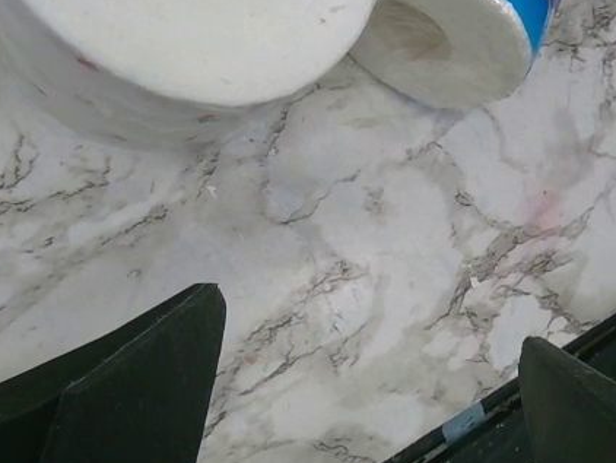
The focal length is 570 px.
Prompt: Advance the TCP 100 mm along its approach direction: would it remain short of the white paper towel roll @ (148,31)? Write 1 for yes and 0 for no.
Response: 0

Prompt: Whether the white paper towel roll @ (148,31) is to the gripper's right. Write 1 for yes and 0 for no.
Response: 0

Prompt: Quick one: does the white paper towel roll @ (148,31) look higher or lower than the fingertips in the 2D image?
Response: higher

